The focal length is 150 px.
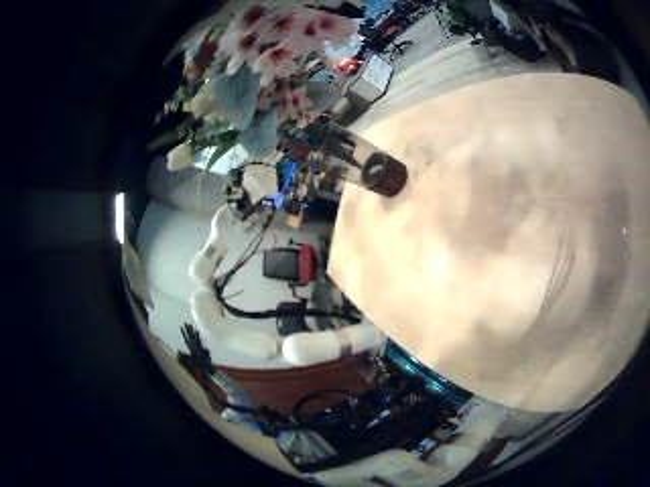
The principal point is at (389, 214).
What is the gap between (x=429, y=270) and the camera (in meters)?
0.33

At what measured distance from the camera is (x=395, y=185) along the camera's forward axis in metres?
0.42

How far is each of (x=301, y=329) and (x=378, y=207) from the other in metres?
1.51

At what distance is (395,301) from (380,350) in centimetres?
23.3

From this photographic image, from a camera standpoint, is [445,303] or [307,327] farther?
[307,327]

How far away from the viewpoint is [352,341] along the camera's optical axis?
375mm

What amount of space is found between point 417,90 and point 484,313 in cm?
223.5

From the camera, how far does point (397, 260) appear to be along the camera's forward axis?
1.319 feet

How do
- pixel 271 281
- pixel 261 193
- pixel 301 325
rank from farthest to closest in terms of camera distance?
pixel 271 281, pixel 301 325, pixel 261 193

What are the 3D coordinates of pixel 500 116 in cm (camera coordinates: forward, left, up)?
(25.5, -25.0, 22.1)

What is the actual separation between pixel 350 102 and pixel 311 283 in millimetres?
3105

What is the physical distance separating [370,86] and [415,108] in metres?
2.33

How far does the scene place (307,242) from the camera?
2367 mm

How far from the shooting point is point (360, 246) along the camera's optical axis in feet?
1.77

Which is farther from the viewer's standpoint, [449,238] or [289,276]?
[289,276]

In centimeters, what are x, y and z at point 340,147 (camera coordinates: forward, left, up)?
(29.4, 10.4, 14.1)

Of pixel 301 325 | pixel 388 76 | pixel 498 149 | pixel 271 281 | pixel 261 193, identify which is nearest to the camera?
pixel 498 149

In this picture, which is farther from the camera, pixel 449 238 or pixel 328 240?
pixel 328 240

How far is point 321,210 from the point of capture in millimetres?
2220

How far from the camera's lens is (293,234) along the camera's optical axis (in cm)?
227.9

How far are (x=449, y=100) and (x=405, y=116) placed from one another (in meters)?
0.18

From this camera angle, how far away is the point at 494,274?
0.23 metres

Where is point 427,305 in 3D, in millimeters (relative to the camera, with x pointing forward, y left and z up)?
(307, -85, -206)
